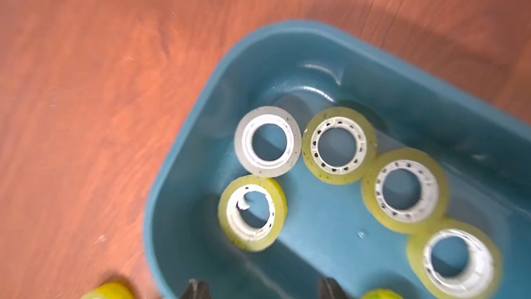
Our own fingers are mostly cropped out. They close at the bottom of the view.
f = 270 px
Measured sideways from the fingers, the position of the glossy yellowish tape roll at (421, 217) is 9 cm right.
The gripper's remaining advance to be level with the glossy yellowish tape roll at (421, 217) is 7 cm.
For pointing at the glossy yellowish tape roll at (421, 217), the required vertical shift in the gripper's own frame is down.
